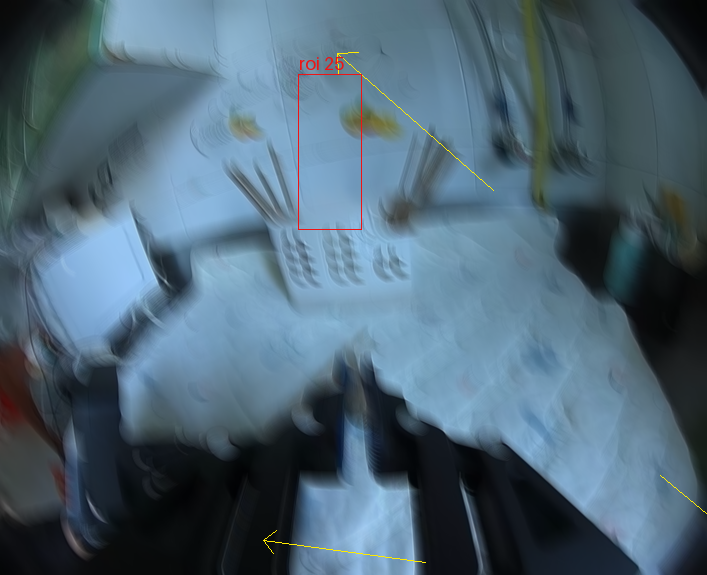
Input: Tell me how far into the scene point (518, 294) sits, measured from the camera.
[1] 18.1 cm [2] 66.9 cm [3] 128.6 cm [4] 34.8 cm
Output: [4] 34.8 cm
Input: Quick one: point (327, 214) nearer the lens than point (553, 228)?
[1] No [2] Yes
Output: [2] Yes
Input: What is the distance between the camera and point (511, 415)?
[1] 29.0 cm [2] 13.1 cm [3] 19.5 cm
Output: [3] 19.5 cm
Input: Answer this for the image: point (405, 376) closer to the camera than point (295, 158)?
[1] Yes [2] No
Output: [1] Yes
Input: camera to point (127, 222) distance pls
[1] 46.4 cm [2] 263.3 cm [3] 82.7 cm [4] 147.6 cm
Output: [1] 46.4 cm
